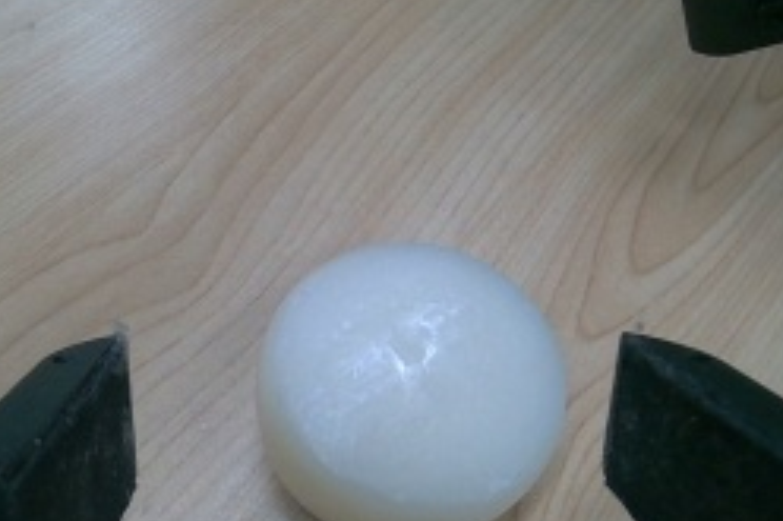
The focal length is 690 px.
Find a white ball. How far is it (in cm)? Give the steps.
Location: (415, 361)
Edge pixels: (260, 394), (563, 394)
Span in pixels = 563 − 260 = 303 px
Real span ≈ 6.2 cm
Depth = focal length × real span / span in pixels = 690 × 6.2 / 303 = 14.1 cm
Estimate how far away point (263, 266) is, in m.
0.19
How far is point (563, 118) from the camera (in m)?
0.22
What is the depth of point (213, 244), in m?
0.20
